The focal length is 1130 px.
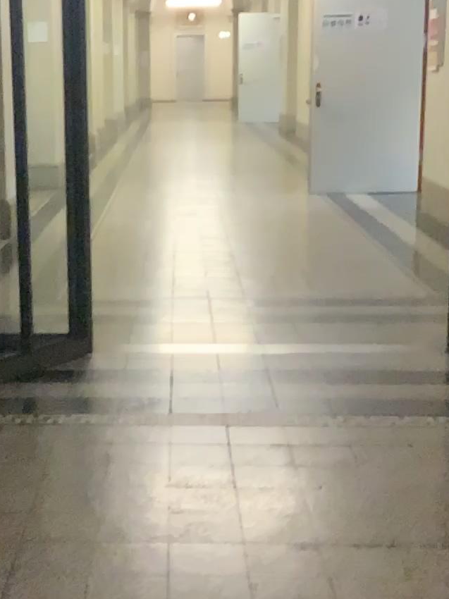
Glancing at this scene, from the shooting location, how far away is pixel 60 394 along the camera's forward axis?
4.32m

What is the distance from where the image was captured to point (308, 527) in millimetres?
3155

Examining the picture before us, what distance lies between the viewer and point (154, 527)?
123 inches

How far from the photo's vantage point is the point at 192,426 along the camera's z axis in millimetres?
3989

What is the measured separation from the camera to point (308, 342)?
16.6 ft

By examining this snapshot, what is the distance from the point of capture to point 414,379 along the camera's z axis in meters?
4.59
